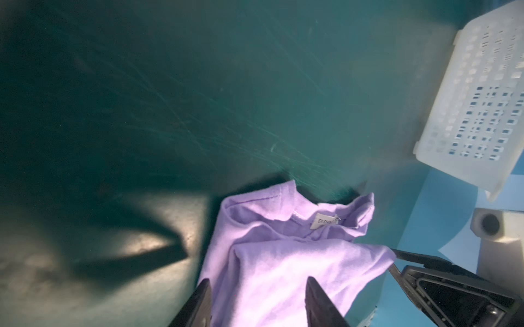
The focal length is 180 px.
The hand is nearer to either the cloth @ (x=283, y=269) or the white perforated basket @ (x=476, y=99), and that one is the cloth.
